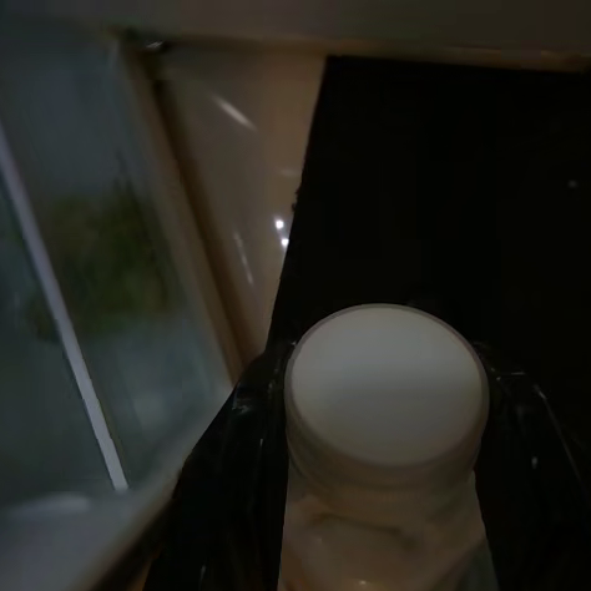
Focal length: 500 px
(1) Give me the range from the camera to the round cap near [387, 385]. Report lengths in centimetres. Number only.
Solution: 8.3
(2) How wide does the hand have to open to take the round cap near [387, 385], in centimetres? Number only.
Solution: 3.3
